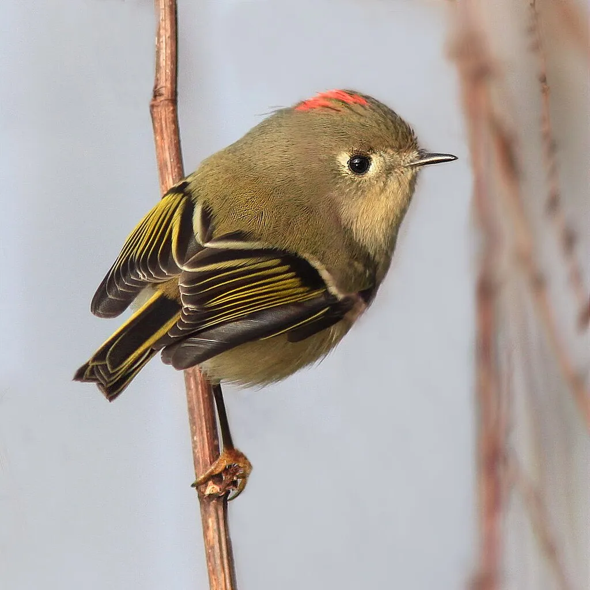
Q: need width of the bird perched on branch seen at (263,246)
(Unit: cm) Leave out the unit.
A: 4.0
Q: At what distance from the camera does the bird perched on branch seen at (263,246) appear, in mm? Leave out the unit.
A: 191
